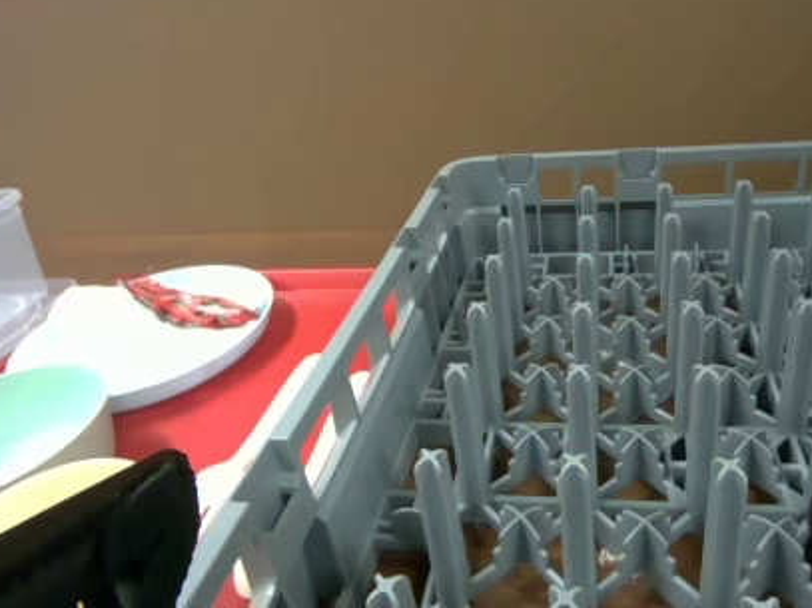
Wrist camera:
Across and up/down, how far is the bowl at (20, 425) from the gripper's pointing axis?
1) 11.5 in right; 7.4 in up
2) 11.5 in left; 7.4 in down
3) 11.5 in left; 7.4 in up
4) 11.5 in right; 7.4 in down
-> 2)
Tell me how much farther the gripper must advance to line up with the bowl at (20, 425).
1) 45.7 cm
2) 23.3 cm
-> 2)
